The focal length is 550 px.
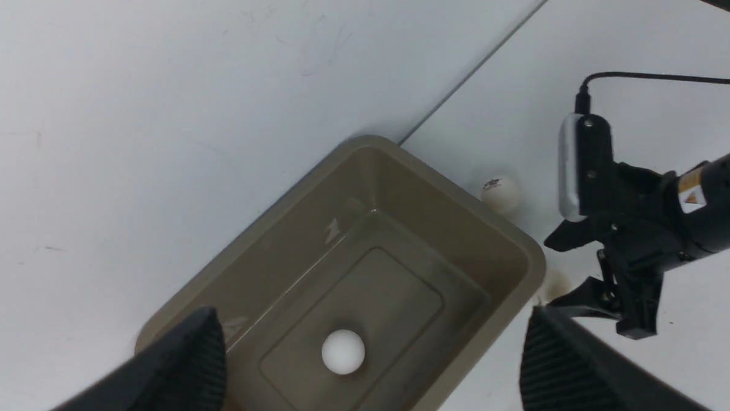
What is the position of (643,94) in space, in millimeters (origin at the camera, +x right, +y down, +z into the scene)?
(314, -125, 629)

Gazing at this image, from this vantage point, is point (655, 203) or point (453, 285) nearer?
point (655, 203)

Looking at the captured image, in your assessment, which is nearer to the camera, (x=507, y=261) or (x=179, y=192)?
(x=179, y=192)

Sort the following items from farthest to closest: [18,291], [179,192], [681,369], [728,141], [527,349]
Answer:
1. [728,141]
2. [681,369]
3. [179,192]
4. [18,291]
5. [527,349]

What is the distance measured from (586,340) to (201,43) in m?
0.298

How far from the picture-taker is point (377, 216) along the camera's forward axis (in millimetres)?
591

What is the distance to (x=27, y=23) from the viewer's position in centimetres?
24.8

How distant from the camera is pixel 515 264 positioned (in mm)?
478

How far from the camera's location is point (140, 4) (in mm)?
285

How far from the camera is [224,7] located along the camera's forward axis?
1.080ft

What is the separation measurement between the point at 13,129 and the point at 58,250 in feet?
0.327

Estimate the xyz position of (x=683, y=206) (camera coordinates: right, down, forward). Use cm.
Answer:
(21.5, 0.1, 37.6)

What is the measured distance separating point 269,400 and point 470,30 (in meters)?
0.437

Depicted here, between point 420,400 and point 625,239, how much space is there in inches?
7.51

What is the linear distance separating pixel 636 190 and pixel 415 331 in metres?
0.238

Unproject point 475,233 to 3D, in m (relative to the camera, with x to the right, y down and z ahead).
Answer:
(0.102, 0.026, 0.510)

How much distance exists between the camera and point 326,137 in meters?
0.512

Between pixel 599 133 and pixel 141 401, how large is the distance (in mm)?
382

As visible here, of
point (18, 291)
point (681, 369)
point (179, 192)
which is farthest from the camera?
point (681, 369)

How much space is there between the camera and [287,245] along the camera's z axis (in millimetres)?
519

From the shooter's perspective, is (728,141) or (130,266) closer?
(130,266)

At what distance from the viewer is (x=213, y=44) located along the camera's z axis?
0.340 meters

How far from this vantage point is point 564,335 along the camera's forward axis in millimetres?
98
